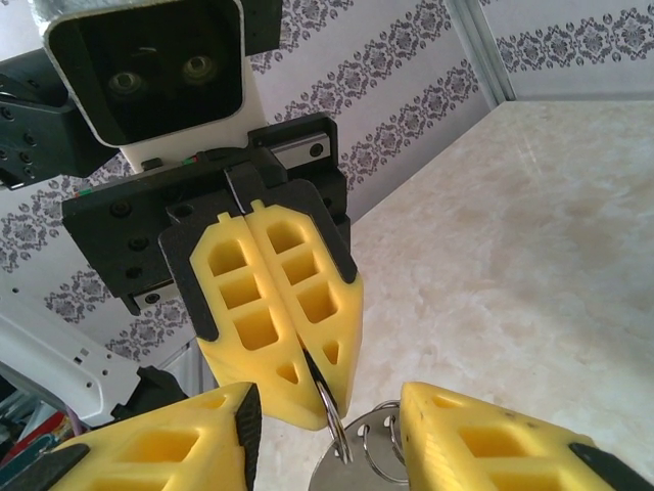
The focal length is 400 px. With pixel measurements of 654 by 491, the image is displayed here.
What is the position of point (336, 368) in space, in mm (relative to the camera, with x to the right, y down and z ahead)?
(3, 33, 111)

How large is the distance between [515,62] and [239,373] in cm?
82.6

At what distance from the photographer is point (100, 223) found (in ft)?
0.419

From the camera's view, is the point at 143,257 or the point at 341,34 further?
the point at 341,34

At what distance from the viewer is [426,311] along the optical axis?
0.480 metres

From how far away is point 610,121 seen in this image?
1.782ft

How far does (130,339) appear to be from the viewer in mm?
758

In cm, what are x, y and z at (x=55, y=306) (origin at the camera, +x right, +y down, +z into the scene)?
(-47.7, 9.9, 69.9)

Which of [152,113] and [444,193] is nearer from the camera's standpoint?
[152,113]

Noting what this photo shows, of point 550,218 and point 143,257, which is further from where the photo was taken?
point 550,218

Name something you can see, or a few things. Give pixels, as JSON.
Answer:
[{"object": "keyring", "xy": [357, 465]}]

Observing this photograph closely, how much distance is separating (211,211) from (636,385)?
0.336 m

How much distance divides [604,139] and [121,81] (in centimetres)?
60.1

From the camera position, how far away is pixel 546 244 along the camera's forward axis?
44.9cm

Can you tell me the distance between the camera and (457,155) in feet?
2.374

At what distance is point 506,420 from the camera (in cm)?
7.0

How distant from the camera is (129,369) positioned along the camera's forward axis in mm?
449

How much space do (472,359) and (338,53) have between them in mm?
564
